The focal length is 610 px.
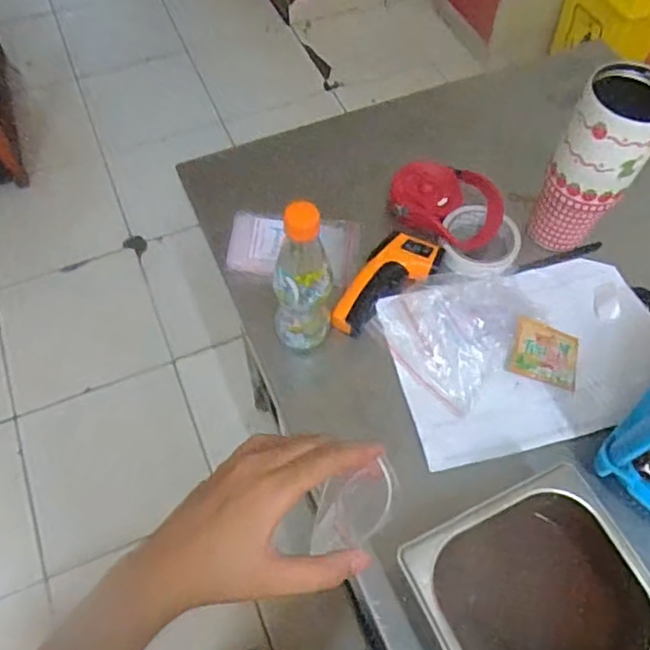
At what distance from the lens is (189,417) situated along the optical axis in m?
1.60

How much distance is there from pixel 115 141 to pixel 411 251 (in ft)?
4.91

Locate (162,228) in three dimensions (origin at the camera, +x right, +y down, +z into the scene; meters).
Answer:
(-0.469, -0.280, 1.754)

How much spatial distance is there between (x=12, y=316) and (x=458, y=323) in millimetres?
1376

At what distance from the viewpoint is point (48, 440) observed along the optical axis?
60.08 inches

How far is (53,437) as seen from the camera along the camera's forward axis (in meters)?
1.53

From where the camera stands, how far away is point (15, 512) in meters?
1.61

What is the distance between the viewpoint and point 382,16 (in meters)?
2.38

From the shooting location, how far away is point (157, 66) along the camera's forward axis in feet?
6.75

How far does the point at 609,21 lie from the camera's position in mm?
1970

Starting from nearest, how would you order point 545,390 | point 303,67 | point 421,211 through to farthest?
point 545,390 → point 421,211 → point 303,67

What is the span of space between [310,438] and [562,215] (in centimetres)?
46.9

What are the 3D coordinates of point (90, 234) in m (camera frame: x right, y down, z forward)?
(-0.752, -0.288, 1.944)

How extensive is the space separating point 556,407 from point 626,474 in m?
0.10

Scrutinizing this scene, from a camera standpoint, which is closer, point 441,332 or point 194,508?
point 194,508

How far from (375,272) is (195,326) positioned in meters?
1.08

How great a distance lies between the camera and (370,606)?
1.854 feet

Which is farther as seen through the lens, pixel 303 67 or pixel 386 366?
pixel 303 67

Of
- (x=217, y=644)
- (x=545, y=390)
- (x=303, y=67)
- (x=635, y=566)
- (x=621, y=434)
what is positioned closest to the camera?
(x=635, y=566)

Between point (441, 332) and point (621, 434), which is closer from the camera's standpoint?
point (621, 434)

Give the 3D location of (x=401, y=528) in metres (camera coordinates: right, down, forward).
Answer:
(0.076, 0.202, 0.605)

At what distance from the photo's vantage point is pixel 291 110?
2.02 meters

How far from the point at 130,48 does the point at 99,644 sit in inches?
83.96
